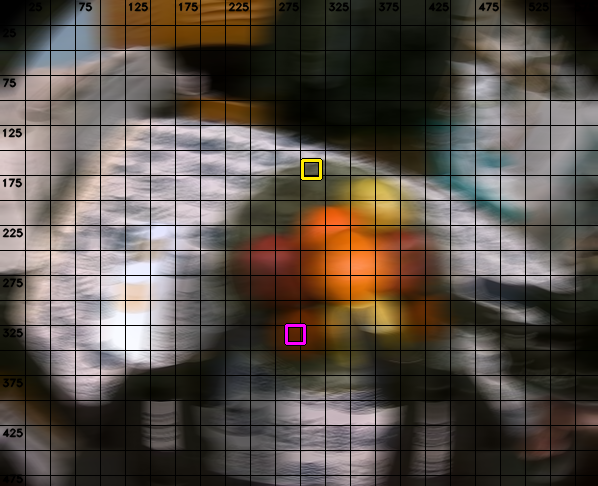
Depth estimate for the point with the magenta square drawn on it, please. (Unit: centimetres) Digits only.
17.1

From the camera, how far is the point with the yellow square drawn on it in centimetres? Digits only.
28.9

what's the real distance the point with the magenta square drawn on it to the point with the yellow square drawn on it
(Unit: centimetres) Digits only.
21.1

